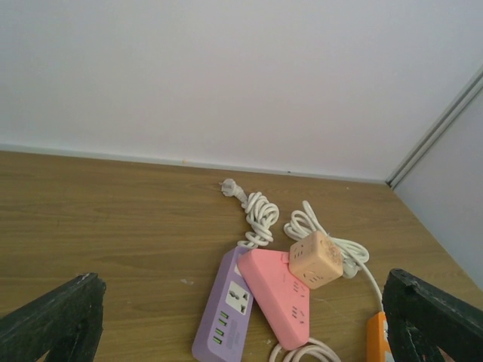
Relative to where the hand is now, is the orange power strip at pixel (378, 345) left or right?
Right.
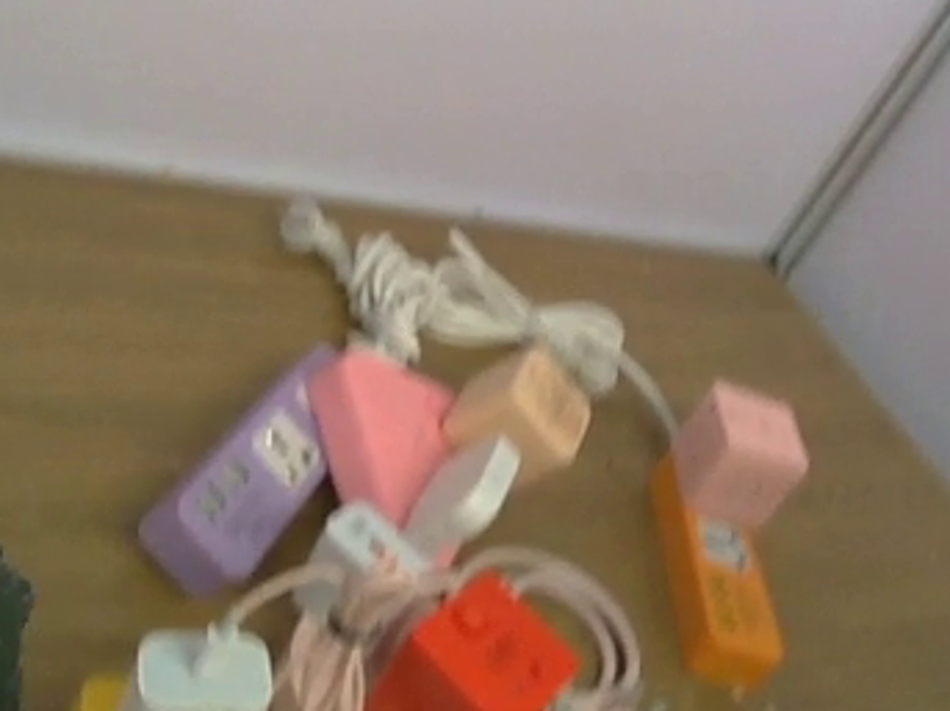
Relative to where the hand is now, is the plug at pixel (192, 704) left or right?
Left.
